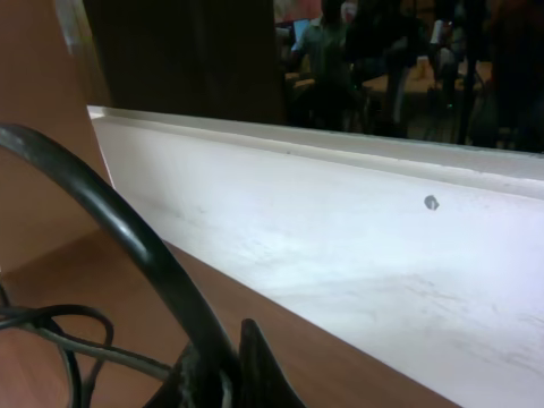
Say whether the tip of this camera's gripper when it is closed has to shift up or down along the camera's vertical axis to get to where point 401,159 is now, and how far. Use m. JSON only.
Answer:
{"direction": "up", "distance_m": 0.094}

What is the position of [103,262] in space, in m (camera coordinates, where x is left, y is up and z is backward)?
(0.491, -0.171, -1.029)

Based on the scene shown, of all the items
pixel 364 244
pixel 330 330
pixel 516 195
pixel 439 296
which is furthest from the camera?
pixel 330 330

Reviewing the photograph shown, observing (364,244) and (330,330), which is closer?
(364,244)

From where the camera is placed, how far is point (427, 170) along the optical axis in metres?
0.48

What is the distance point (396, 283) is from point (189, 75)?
1018mm

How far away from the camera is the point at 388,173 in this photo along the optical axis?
0.51 metres

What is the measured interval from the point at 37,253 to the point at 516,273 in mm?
1181

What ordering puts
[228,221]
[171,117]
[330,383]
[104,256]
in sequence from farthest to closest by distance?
[104,256] → [171,117] → [228,221] → [330,383]

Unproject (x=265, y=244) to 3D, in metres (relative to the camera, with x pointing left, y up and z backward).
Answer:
(0.015, -0.083, -0.767)

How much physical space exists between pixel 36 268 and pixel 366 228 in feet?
3.18

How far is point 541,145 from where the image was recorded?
1.448 feet

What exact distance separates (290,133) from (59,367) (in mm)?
651

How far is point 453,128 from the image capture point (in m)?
0.50

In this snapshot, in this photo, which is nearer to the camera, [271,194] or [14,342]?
[271,194]

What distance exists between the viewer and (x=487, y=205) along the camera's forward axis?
446 millimetres

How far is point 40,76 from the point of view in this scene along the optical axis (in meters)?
0.96

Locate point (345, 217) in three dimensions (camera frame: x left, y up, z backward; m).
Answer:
(-0.113, -0.020, -0.595)

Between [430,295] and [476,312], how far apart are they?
0.06 meters

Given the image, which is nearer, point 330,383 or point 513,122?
point 513,122

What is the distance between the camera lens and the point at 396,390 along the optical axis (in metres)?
0.62

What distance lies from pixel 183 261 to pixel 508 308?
75.0 cm

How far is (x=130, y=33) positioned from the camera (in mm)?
1104

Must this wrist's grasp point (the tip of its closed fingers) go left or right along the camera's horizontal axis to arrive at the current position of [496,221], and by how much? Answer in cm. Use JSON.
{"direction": "right", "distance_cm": 26.6}

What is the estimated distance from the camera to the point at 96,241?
113.4 cm

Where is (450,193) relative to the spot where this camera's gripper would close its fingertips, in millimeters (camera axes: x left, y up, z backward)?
(-225, 48, -375)

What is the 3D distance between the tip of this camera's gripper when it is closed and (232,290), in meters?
0.80
